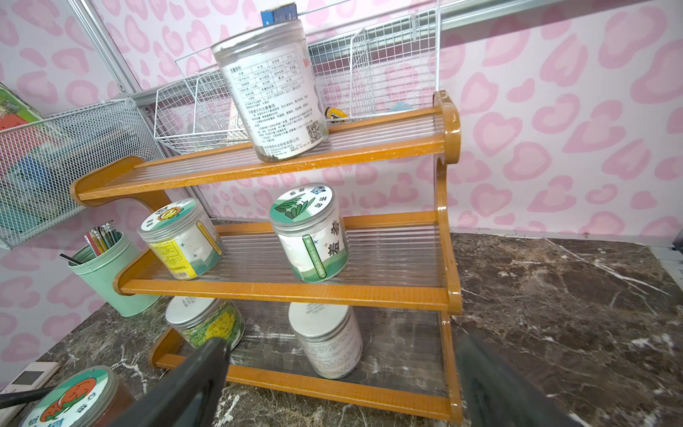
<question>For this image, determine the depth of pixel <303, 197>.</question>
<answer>Depth: 293 mm.</answer>
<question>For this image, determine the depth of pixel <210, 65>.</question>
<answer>Depth: 576 mm.</answer>
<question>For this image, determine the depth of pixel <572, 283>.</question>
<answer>Depth: 383 mm.</answer>
